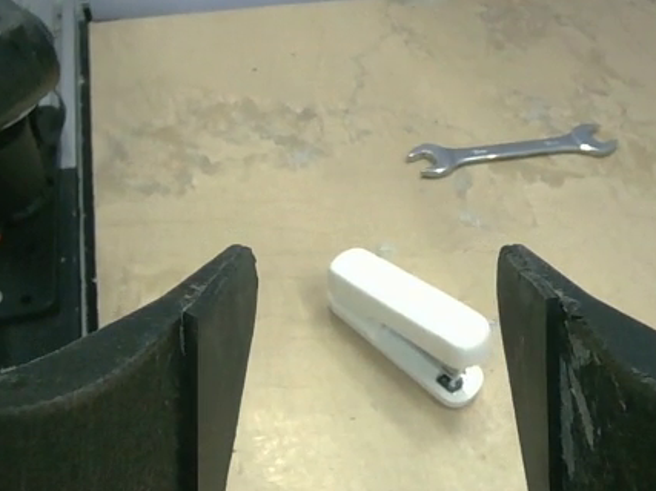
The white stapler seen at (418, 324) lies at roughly 34.3 centimetres from the camera.
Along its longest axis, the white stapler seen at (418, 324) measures 10.6 centimetres.
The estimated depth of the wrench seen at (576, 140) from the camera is 54.0 centimetres.
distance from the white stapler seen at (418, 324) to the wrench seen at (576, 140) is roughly 26.4 centimetres
